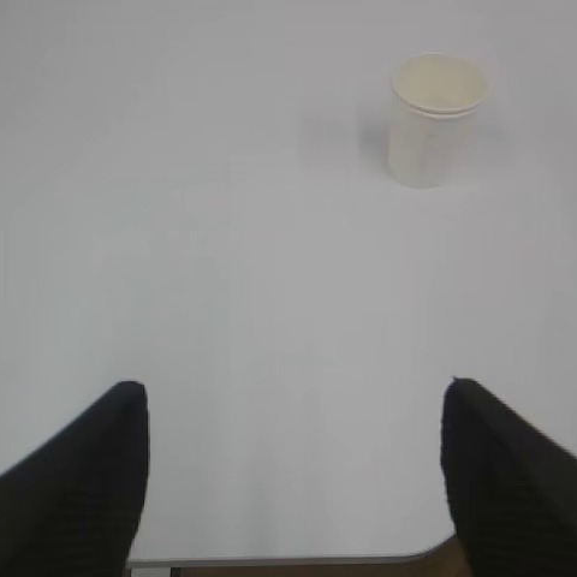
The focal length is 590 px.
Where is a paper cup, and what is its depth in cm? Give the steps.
Pixel: (438, 89)
Endpoints: (434, 185), (440, 54)
Apparent span = sqrt((440 - 434)^2 + (185 - 54)^2) = 131 px
Actual span ≈ 10.1 cm
Depth = focal length * actual span / apparent span = 590 * 10.1 / 131 = 45.5 cm
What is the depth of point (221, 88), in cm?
56.1
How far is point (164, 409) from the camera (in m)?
0.357
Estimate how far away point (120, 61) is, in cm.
58.5
